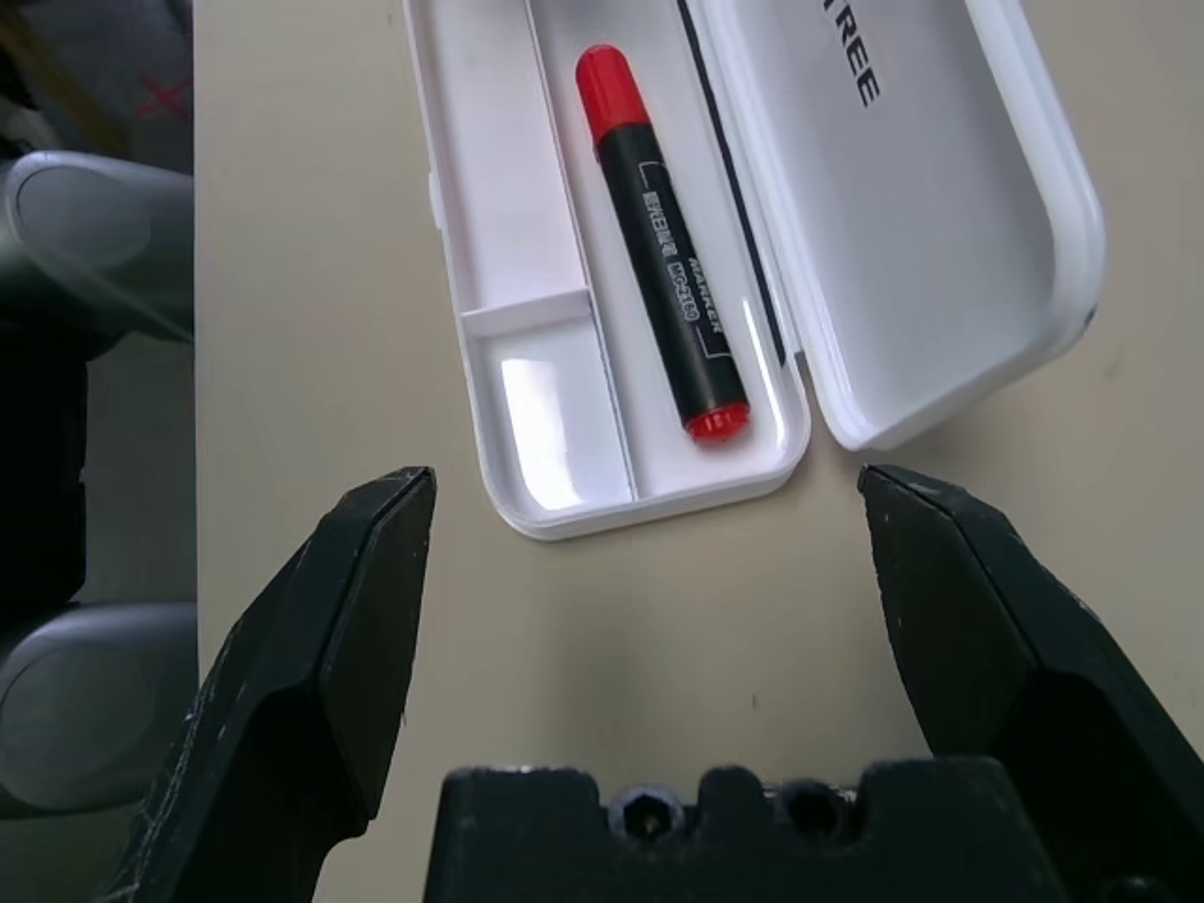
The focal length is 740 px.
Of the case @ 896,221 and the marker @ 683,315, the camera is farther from the marker.
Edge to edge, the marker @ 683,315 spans 1.8cm.
